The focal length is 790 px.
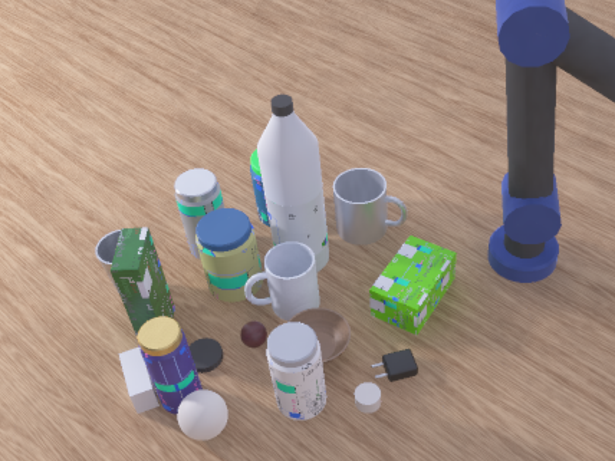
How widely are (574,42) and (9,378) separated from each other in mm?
908

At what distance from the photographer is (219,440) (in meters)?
1.074

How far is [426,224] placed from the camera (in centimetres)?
132.7

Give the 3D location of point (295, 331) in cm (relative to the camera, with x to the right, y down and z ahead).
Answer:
(-1.6, 13.0, 101.8)

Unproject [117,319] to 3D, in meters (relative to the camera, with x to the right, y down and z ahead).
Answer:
(-0.296, 0.139, 1.241)

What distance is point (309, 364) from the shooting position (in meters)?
1.000

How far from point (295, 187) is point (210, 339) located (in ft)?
0.860

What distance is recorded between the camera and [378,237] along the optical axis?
4.287 ft

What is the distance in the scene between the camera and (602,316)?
1.160 meters

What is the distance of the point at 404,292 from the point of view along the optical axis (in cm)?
114.8

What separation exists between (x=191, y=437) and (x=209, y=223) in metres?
0.317

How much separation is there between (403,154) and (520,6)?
1.870ft

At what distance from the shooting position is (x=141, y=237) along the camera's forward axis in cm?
110.7

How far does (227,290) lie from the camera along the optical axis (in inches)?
47.96

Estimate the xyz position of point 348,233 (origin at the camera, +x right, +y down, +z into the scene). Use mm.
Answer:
(67, 5, 1296)

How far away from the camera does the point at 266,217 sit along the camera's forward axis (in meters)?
1.334
